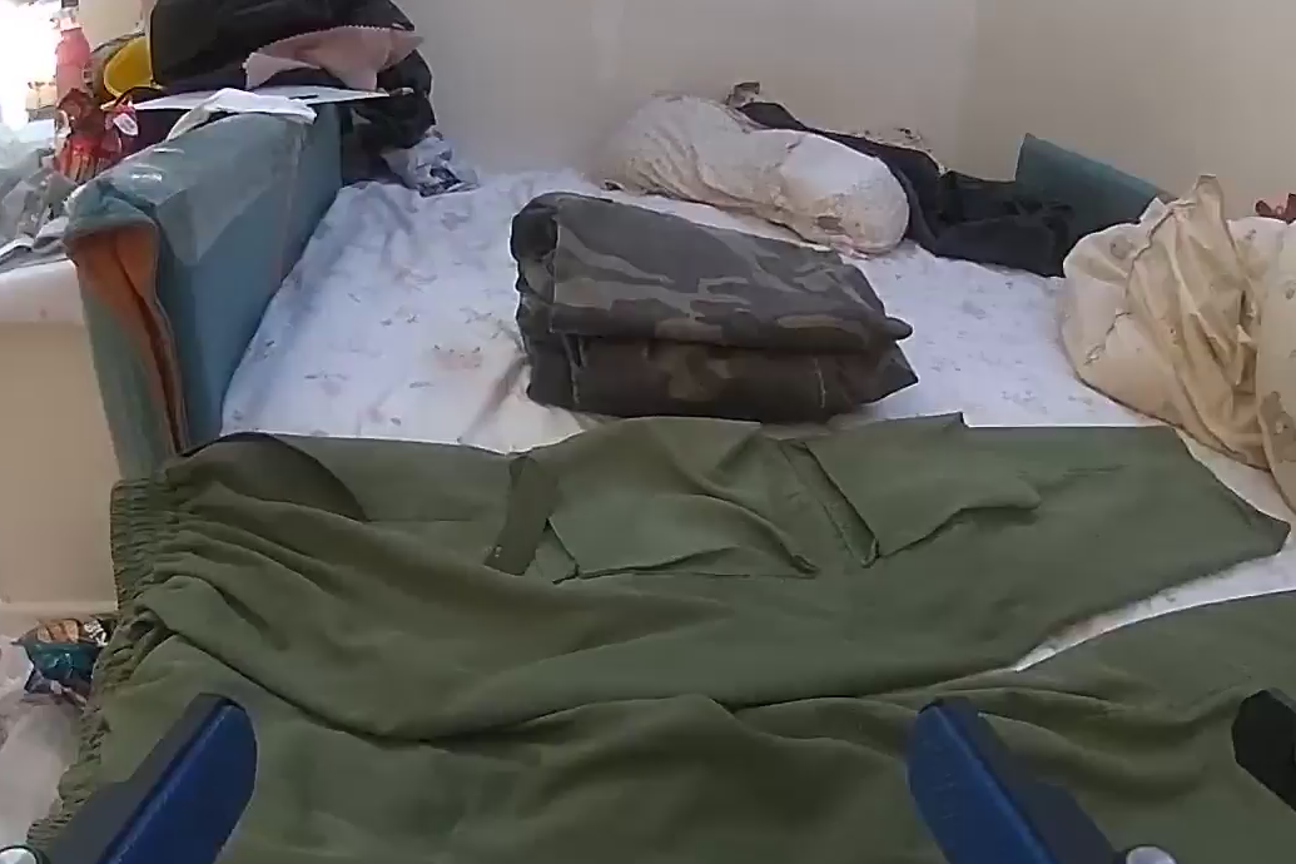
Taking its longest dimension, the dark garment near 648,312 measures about 0.33 m.
